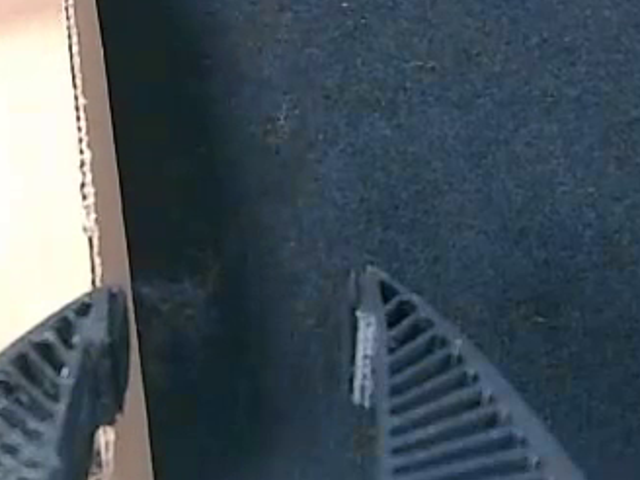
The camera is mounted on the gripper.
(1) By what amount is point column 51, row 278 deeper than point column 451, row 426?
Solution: 8 cm.
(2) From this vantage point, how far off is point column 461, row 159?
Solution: 20 cm.
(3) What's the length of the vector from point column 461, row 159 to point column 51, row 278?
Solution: 9 cm.
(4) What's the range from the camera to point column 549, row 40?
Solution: 22 cm.
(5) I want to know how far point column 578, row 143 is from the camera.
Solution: 21 cm.
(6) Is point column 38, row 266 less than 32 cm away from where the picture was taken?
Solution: Yes.
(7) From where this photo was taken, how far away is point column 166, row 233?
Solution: 20 cm.
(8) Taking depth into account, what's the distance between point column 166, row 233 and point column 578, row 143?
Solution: 9 cm.
